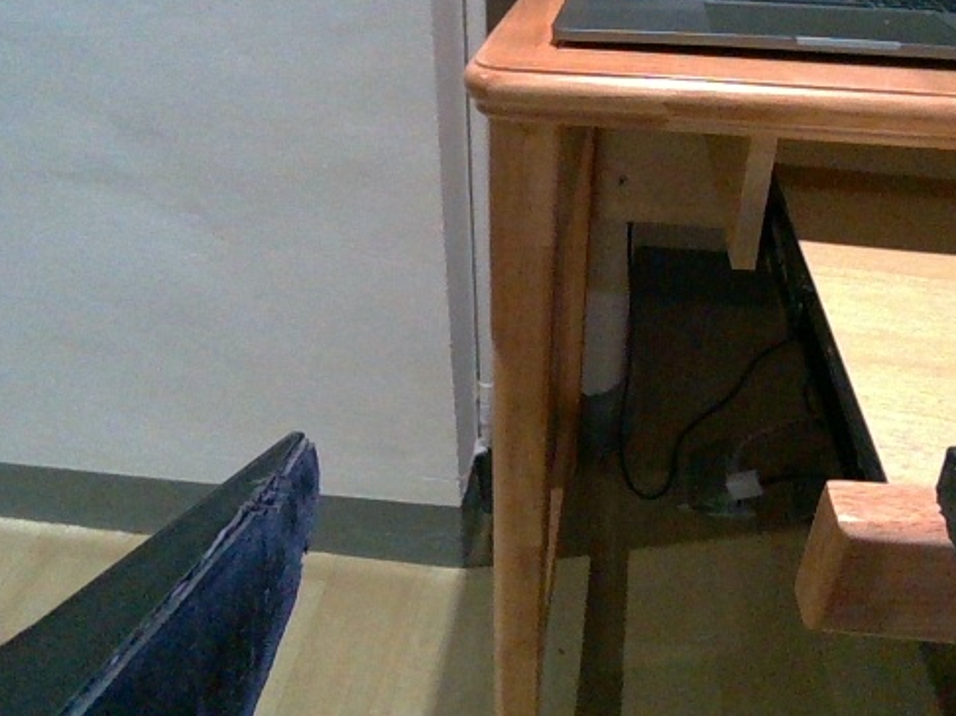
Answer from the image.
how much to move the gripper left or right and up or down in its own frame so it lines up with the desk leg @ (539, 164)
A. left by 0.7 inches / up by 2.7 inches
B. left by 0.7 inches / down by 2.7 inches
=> B
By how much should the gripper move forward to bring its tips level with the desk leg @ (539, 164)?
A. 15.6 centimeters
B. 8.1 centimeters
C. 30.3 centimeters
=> C
